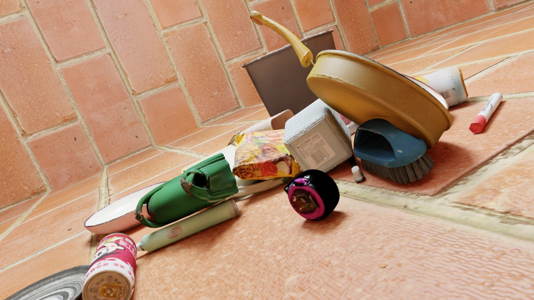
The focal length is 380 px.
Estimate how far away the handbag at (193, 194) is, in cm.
56.1
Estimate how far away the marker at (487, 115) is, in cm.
55.6
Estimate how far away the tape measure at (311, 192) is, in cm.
43.9
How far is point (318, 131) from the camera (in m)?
0.57
